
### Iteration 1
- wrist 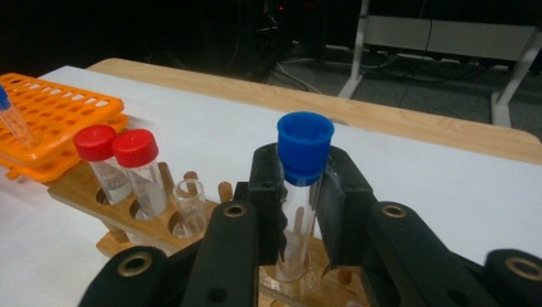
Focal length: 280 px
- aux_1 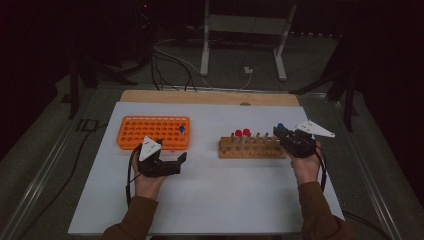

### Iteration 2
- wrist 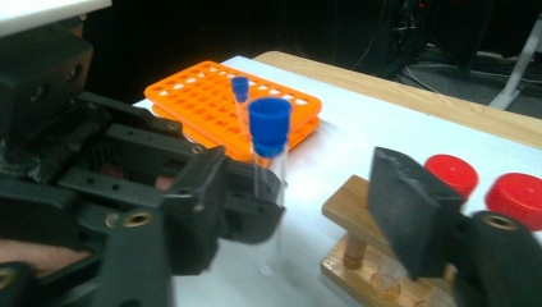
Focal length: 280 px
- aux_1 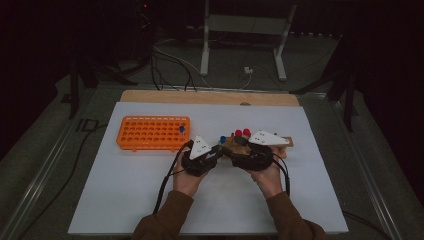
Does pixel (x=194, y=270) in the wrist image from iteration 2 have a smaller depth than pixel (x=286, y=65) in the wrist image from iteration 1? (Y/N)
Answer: Y.
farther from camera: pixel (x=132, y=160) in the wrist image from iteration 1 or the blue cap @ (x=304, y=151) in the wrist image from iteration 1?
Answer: Pixel (x=132, y=160) in the wrist image from iteration 1.
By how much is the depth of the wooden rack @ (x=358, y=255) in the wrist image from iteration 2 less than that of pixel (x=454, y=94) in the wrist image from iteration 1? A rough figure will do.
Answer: 136 cm.
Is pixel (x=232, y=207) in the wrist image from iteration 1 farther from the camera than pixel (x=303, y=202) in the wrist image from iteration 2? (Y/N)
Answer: N.
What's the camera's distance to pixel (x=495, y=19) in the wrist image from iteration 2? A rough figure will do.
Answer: 165 cm.
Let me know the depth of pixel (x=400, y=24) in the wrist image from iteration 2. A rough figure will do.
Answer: 161 cm.
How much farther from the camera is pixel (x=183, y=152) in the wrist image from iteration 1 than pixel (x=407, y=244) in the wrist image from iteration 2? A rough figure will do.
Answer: 26 cm.
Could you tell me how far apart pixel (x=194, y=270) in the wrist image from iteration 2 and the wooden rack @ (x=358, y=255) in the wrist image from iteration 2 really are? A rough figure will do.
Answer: 15 cm.
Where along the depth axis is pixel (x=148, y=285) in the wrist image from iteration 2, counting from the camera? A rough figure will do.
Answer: 5 cm.
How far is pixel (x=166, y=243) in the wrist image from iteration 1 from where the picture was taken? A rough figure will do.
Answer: 15 cm.
